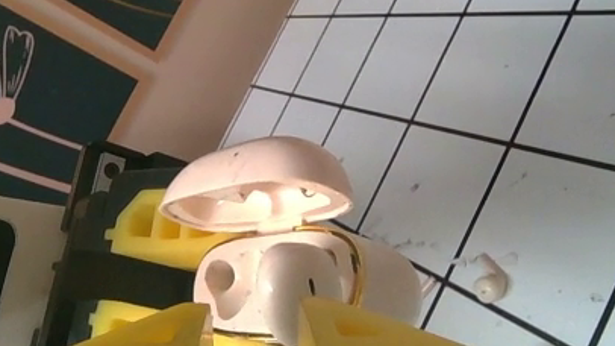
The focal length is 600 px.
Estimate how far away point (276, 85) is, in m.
0.707
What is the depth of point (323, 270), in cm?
11.8
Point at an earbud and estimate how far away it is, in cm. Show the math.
Position in the image: (296, 270)
Opposite edges: (263, 316), (326, 250)
Size in pixels = √((326 − 263)² + (316 − 250)²) = 91 px
Physical size ≈ 1.9 cm
Distance = focal length × physical size / size in pixels = 600 × 1.9 / 91 = 12.5 cm
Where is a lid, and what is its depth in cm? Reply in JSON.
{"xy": [279, 182], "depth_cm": 12.0}
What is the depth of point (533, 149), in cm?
37.9
